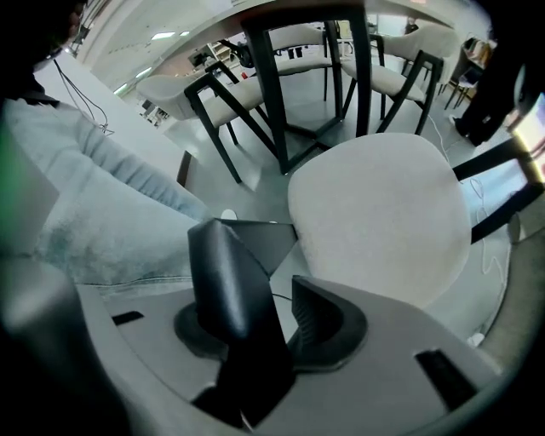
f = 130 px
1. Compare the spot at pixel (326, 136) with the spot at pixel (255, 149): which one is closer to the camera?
The closer one is the spot at pixel (326, 136).
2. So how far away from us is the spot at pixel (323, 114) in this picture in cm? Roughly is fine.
Depth: 84 centimeters.
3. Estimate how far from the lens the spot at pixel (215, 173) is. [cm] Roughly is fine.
Roughly 98 centimeters from the viewpoint.
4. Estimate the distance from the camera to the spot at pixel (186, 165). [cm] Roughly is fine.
It's roughly 110 centimeters from the lens.
